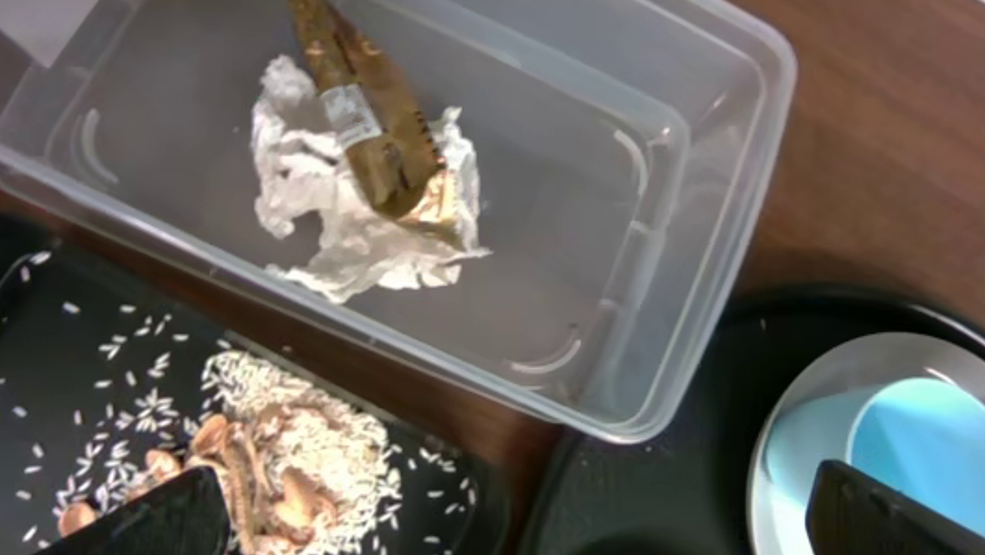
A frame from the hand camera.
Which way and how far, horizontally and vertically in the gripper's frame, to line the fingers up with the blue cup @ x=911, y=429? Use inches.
right 7 in, down 4 in

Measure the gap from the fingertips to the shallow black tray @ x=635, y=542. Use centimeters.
24 cm

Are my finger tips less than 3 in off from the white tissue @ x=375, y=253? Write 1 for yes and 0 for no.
0

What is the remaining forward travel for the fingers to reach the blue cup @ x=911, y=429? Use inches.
6 in

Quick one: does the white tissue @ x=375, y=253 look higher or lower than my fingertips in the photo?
higher

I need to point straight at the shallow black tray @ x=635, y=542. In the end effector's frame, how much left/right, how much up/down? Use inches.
right 2 in, down 7 in

